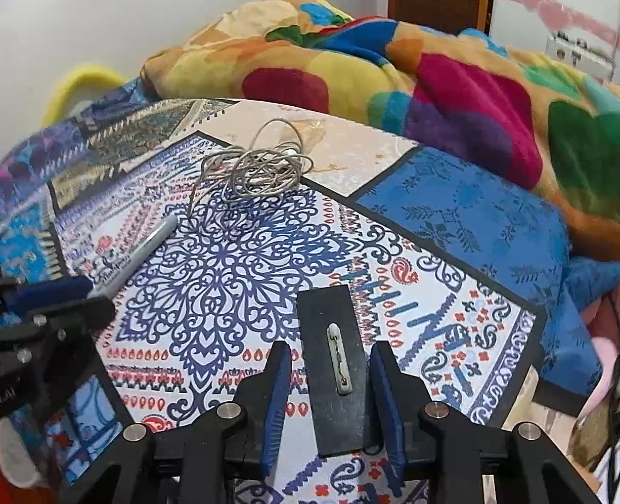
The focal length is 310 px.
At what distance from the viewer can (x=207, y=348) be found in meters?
0.131

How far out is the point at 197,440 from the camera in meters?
0.062

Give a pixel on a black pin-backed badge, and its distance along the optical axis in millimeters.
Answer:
[339, 371], 118 millimeters

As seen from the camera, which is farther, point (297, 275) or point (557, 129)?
point (557, 129)

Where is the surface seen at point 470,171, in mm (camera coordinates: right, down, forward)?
(122, -64, 213)

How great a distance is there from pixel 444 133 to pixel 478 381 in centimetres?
24.5

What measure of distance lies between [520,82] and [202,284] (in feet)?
1.177

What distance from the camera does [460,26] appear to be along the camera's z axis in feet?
5.702

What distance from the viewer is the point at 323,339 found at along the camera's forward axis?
0.424 ft

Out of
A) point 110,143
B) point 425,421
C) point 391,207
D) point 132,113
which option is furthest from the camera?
point 132,113

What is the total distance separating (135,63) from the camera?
38.70 inches

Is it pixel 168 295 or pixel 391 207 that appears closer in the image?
pixel 168 295

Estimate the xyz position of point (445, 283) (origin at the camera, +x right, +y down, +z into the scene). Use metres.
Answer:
(0.068, 0.015, 0.146)

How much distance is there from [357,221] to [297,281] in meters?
0.053

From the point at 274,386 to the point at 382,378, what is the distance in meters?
0.034

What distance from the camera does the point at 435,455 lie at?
0.191 feet

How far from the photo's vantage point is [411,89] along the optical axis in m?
0.301

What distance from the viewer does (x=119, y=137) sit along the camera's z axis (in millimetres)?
339
